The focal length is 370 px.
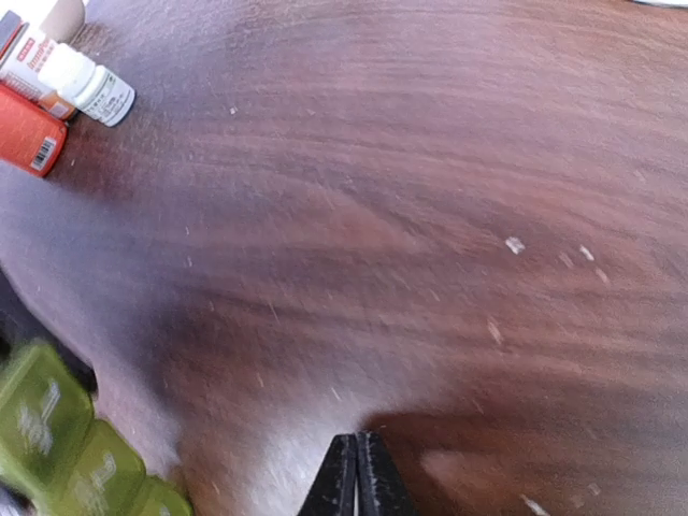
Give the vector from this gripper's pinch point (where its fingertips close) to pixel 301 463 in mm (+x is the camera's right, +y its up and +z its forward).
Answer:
(-16, -10, 8)

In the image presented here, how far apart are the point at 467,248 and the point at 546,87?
6.6 centimetres

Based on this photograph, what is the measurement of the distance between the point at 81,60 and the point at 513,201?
23.5 cm

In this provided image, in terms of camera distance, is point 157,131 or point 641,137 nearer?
point 641,137

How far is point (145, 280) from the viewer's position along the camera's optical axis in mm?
144

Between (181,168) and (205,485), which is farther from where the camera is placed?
(181,168)

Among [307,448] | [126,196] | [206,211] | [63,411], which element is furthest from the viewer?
[126,196]

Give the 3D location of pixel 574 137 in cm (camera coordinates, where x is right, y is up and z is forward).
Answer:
(7.2, 3.8, 9.7)

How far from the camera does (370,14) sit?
0.14 m

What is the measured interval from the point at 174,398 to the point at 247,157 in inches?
3.91

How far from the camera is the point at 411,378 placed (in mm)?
96

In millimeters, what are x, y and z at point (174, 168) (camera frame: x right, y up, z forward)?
(-83, 41, 156)

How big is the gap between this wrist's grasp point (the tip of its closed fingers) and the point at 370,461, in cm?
2.0

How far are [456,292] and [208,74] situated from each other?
0.546 ft

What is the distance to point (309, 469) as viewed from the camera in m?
0.07

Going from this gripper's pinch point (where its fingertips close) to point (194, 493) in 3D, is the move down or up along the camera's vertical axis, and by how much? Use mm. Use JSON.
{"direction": "down", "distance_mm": 35}

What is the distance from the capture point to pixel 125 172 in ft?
0.57

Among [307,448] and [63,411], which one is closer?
[63,411]

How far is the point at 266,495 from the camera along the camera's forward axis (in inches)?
3.95

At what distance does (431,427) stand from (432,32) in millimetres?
142

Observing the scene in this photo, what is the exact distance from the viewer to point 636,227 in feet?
0.27

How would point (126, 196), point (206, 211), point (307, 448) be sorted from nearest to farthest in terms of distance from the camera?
1. point (307, 448)
2. point (206, 211)
3. point (126, 196)

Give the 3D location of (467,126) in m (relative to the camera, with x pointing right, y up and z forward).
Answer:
(0.039, 0.042, 0.110)

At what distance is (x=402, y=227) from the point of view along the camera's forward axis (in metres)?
0.11

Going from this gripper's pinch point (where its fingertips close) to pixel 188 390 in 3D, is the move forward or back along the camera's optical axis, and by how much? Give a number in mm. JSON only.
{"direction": "forward", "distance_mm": 29}

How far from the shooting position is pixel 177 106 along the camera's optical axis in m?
0.17

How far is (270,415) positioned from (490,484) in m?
0.07
